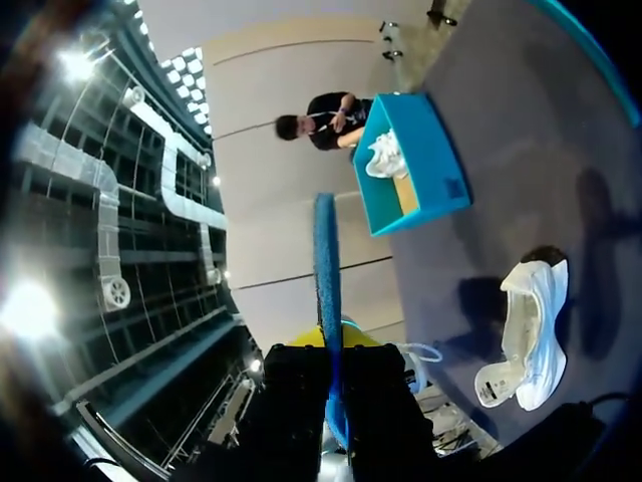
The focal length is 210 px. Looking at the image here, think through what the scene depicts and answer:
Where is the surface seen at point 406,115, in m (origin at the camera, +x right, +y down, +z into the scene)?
(0.160, -0.293, 0.388)

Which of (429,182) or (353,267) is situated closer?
(429,182)

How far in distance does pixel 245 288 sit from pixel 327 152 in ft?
4.563

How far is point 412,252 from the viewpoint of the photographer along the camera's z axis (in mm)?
742

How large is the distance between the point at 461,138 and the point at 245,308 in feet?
6.170

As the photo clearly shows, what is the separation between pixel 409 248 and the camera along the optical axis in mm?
762

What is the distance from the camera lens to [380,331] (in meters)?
2.055

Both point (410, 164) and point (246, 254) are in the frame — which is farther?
point (246, 254)

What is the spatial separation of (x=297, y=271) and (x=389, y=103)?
1.471 meters

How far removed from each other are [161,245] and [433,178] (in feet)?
18.012

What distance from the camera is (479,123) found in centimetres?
28.3

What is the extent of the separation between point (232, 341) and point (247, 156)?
5774 mm

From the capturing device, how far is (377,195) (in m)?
0.743

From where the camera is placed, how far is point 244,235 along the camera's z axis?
1742 millimetres

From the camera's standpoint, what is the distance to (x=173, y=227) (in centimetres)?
425.9

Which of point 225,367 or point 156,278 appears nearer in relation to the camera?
point 156,278

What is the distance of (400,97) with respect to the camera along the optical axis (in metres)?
0.394

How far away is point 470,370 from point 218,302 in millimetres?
6799

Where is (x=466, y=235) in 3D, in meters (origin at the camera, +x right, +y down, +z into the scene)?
(0.308, -0.027, 0.426)

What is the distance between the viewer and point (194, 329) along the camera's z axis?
4640 millimetres

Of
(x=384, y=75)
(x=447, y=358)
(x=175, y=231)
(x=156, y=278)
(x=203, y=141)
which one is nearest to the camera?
(x=447, y=358)

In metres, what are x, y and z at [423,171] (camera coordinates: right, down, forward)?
(0.176, -0.151, 0.377)

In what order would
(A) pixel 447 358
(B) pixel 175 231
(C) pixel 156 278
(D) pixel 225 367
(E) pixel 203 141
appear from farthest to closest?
(D) pixel 225 367, (E) pixel 203 141, (B) pixel 175 231, (C) pixel 156 278, (A) pixel 447 358
